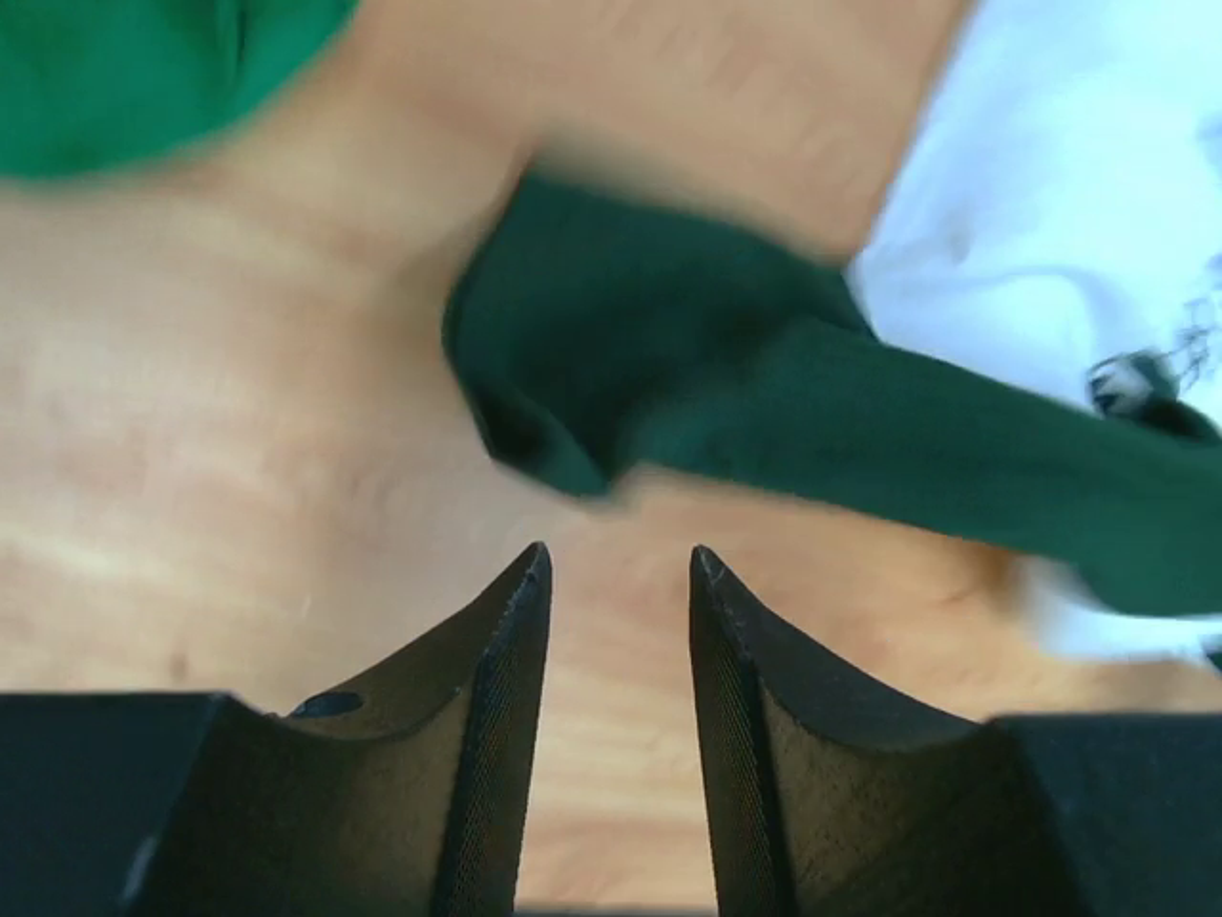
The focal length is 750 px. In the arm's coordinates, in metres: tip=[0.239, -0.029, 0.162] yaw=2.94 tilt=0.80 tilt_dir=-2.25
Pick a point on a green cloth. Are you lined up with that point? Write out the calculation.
Green cloth: pixel (621, 335)
Going straight down, the gripper lands at: (454, 455)
Error right in the image ≈ 0.066 m
Error up in the image ≈ 0.045 m
Image right, in the arm's axes = (cos(yaw), sin(yaw)) = (cos(2.94), sin(2.94)) = (-0.980, 0.200)
Image up, in the arm's axes = (-sin(yaw), cos(yaw)) = (-0.200, -0.980)
Move = error right * image right + error up * image up = 0.066 * (-0.980, 0.200) + 0.045 * (-0.200, -0.980) = (-0.074, -0.031) m
Target = tip + move = (0.239, -0.029) + (-0.074, -0.031) = (0.165, -0.060) m
Distance to move = sqrt((-0.074)^2 + (-0.031)^2) = 0.080 m
Lined up (within 0.02 m)? 0.080 >= 0.02, so no
